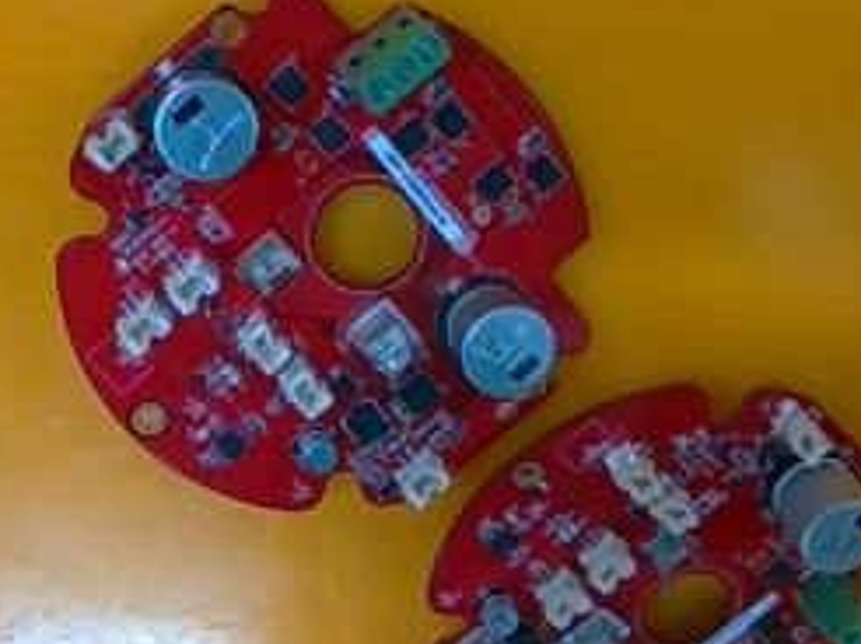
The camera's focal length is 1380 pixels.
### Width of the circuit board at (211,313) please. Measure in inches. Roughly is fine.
Best guess: 4in.

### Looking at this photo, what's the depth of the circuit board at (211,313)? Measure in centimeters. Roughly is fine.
Estimated at 24cm.

